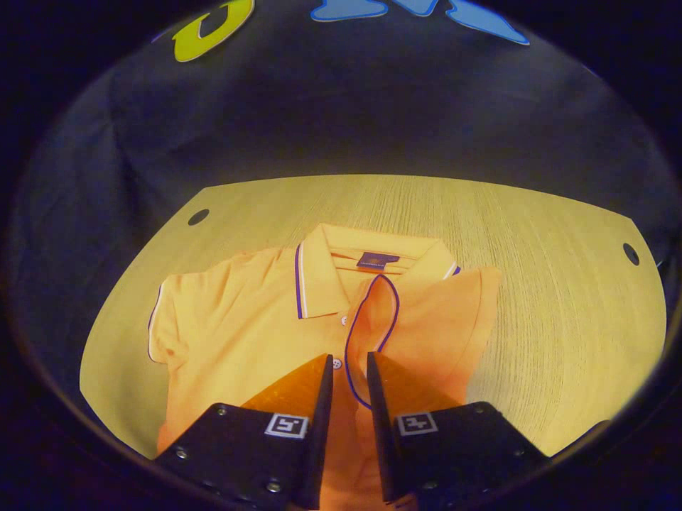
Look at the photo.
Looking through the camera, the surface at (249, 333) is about 18 cm away.
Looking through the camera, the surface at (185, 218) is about 41 cm away.
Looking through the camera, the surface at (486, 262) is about 20 cm away.
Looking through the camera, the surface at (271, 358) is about 16 cm away.
